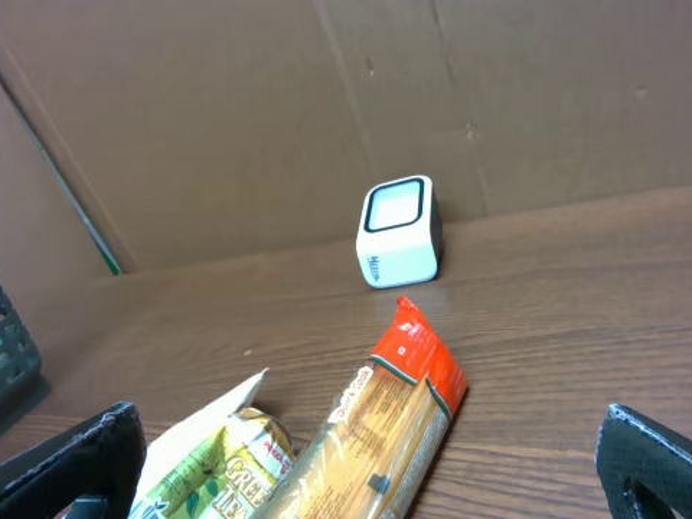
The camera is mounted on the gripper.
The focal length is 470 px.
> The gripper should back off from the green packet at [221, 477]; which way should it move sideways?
Right.
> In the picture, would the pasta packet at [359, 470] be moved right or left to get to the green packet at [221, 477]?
Left.
